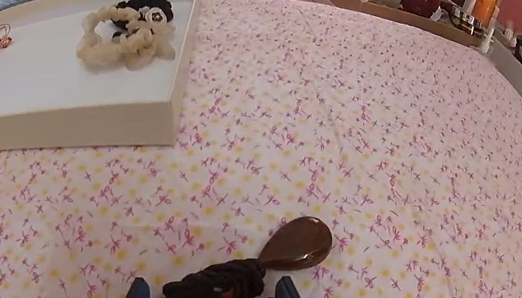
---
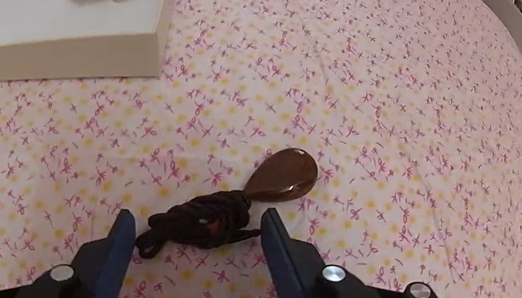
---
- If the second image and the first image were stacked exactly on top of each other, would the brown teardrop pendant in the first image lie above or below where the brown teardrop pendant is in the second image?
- Below.
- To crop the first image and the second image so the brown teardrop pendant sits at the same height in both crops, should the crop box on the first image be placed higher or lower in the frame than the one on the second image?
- Lower.
